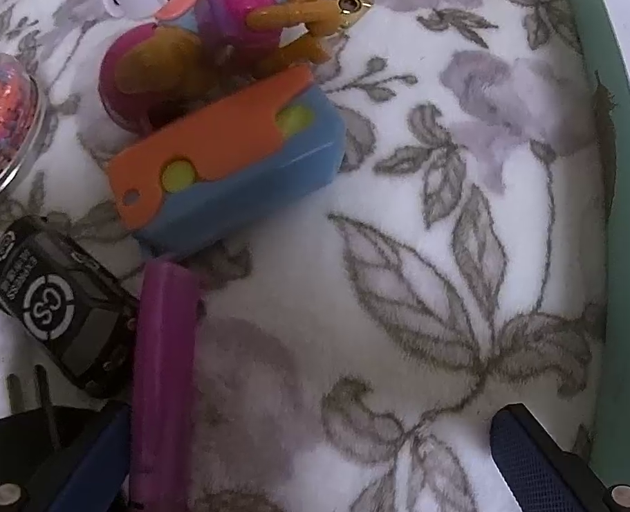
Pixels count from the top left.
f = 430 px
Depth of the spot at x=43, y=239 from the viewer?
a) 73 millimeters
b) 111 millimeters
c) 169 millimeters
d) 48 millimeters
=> b
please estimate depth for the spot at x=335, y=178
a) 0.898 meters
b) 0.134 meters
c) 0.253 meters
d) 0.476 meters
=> b
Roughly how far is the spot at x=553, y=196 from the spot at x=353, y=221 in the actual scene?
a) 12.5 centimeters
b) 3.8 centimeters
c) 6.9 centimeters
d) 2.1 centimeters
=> c
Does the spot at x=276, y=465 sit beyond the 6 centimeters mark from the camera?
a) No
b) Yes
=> b
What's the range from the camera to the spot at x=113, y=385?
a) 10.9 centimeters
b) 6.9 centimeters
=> a
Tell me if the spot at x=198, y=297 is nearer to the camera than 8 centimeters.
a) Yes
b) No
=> b
